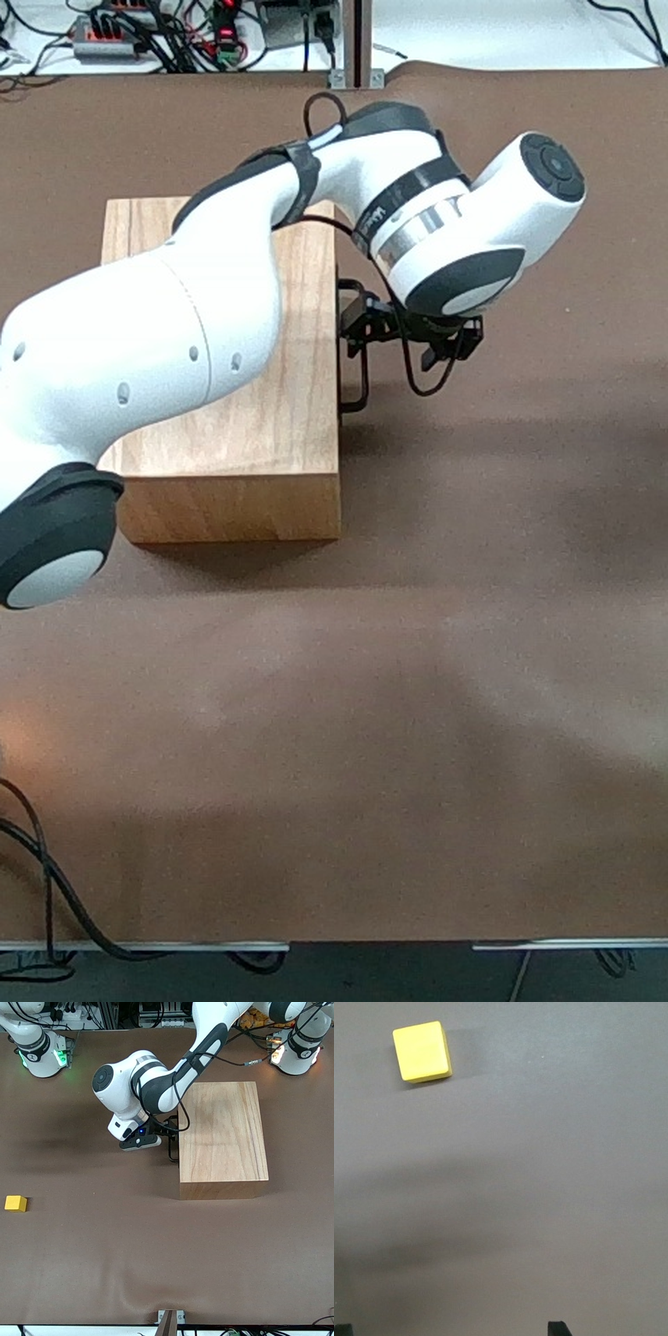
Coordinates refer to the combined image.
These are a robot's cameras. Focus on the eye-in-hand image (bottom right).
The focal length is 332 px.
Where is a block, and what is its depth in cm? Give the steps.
Pixel: (422, 1050)
Edge pixels: (397, 1058), (447, 1048)
Size in pixels = sqrt((447 - 397)**2 + (1058 - 1048)**2) = 51 px
Real size ~ 5.3 cm
Distance = focal length * real size / size in pixels = 332 * 5.3 / 51 = 34.5 cm
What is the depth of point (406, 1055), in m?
0.341
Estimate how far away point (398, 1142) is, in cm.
41.0
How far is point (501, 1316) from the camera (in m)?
0.479
